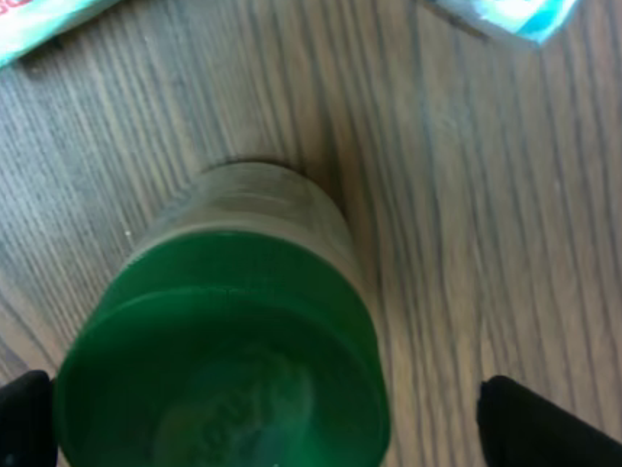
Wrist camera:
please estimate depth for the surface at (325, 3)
About 0.139 m
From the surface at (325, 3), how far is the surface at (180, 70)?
About 0.049 m
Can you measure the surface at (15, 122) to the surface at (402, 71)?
About 0.128 m
